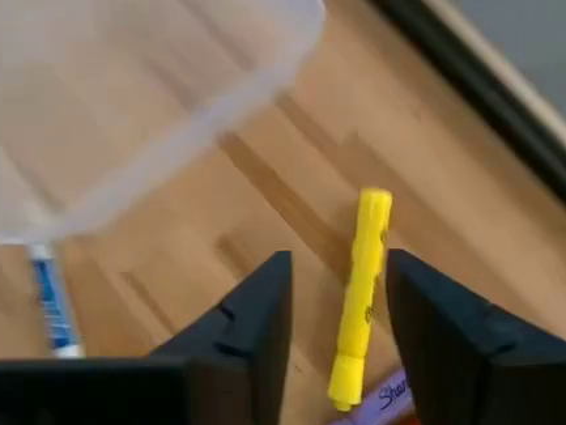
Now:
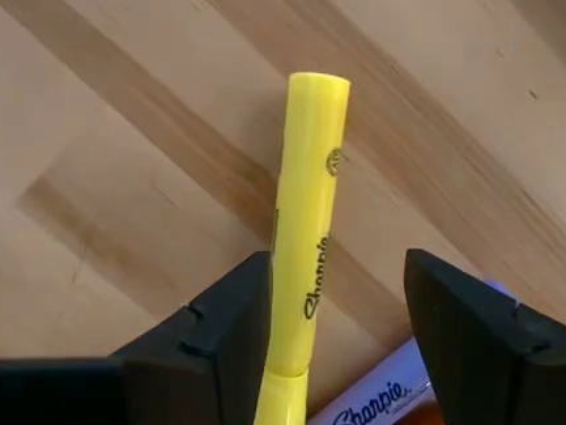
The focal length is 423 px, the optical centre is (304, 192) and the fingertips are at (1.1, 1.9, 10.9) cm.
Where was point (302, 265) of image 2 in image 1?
[364, 291]
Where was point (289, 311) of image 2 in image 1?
[356, 317]
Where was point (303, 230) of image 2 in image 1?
[368, 270]
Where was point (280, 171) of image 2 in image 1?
[354, 240]
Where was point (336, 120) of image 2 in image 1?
[384, 213]
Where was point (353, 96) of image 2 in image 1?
[394, 201]
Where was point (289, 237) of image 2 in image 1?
[360, 274]
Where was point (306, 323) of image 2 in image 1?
[365, 325]
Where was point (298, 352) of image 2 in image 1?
[362, 341]
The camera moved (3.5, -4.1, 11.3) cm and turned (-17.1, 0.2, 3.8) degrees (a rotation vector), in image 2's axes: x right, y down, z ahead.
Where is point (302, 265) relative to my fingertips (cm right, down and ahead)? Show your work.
In image 1: (364, 291)
Lens distortion: small
Without the rotation = (364, 291) rotated by (17.1, -0.2, -3.8) degrees = (363, 159)
Disparity in y = 159 − 265 = -106 px
Pixels from centre = 159 − 192 = -33 px
Depth = (focal length × move down − pixels from centre × move ahead) ÷ disparity = (423 × (-4.1) − (-33) × 11.3) ÷ (-106) = (-1734.3 − (-372.9)) ÷ (-106) = -1361.4 ÷ (-106) = 12.8 cm
Right of the camera = (x − centre x) × depth ÷ focal length = (302 − 304) × 12.8 ÷ 423 = -0.1 cm
Down from the camera = (y − centre y) × depth ÷ focal length = (265 − 192) × 12.8 ÷ 423 = 2.2 cm
Offset = (right, down, depth) − fingertips = (-0.1, 2.2, 12.8) − (1.1, 1.9, 10.9) = (-1.2, 0.3, 1.9) cm
Between the fingers? no
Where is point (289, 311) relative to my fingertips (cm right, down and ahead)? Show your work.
In image 1: (356, 317)
Lens distortion: small
Without the rotation = (356, 317) rotated by (17.1, -0.2, -3.8) degrees = (356, 184)
Disparity in y = 184 − 311 = -127 px
Pixels from centre = 184 − 192 = -8 px
Depth = (focal length × move down − pixels from centre × move ahead) ÷ disparity = (423 × (-4.1) − (-8) × 11.3) ÷ (-127) = (-1734.3 − (-90.4)) ÷ (-127) = -1643.9 ÷ (-127) = 12.9 cm
Right of the camera = (x − centre x) × depth ÷ focal length = (289 − 304) × 12.9 ÷ 423 = -0.5 cm
Down from the camera = (y − centre y) × depth ÷ focal length = (311 − 192) × 12.9 ÷ 423 = 3.6 cm
Offset = (right, down, depth) − fingertips = (-0.5, 3.6, 12.9) − (1.1, 1.9, 10.9) = (-1.6, 1.7, 2.0) cm
Between the fingers? no
